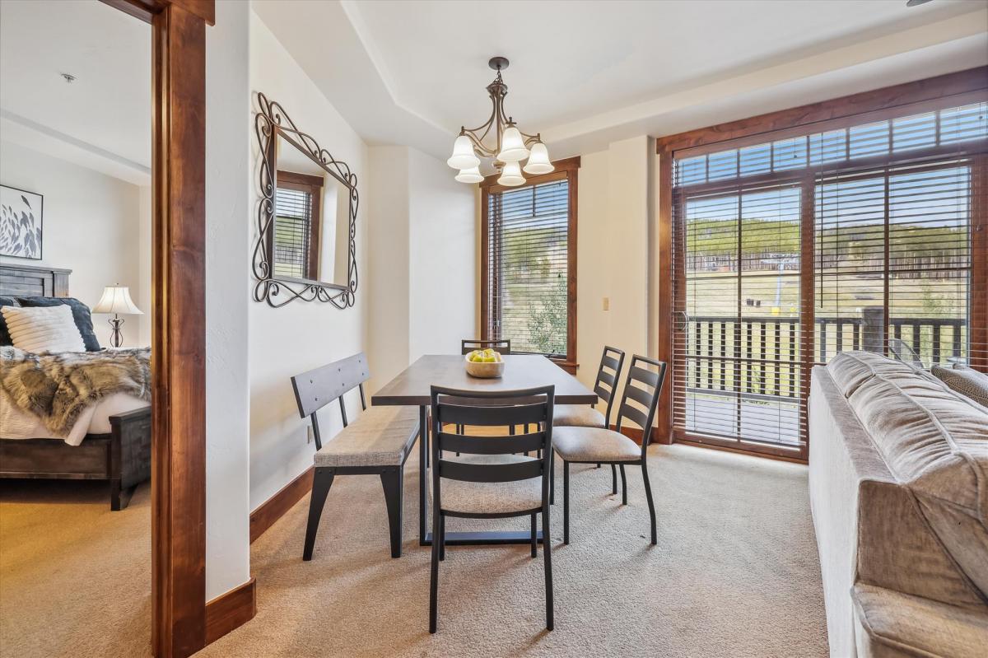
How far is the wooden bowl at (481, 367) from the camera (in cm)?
223.2
